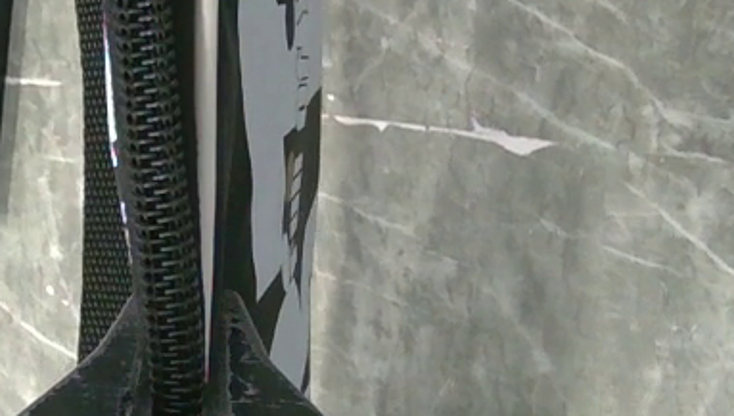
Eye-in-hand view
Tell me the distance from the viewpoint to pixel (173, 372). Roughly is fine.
10 centimeters or so.

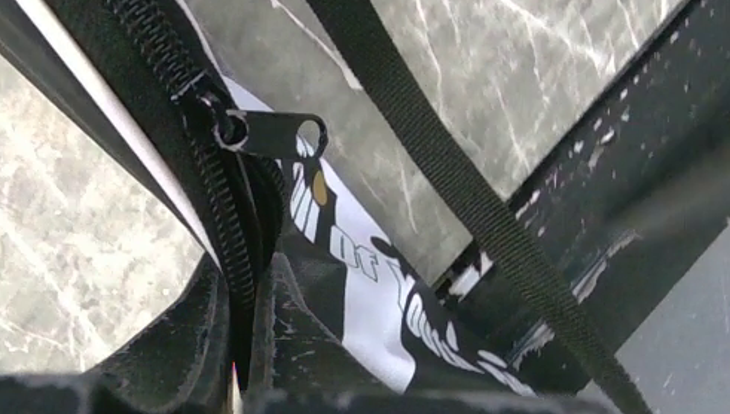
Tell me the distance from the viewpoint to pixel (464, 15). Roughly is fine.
34 centimeters or so.

